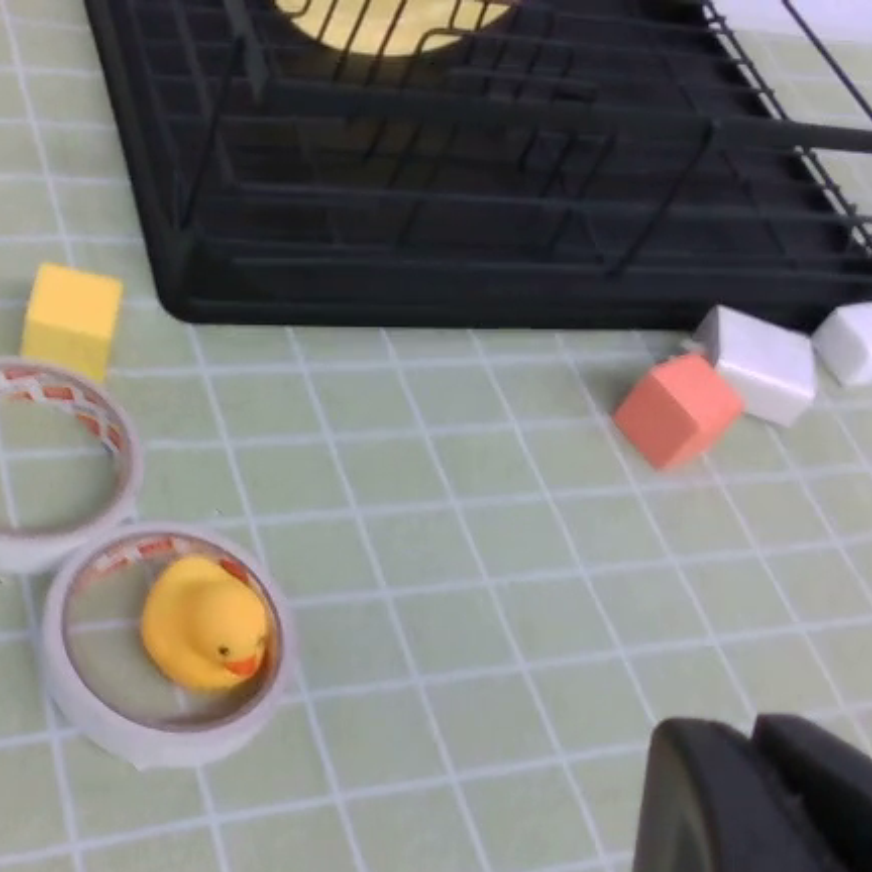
If this photo were flipped vertically, which side of the white block near (x=862, y=344) would the orange block near (x=683, y=404) appear on, left or right? -> Left.
If the white block near (x=862, y=344) and the orange block near (x=683, y=404) got mixed up and traded places, where would the white block near (x=862, y=344) sit relative to the orange block near (x=683, y=404) afterward, right or left? -> Left.
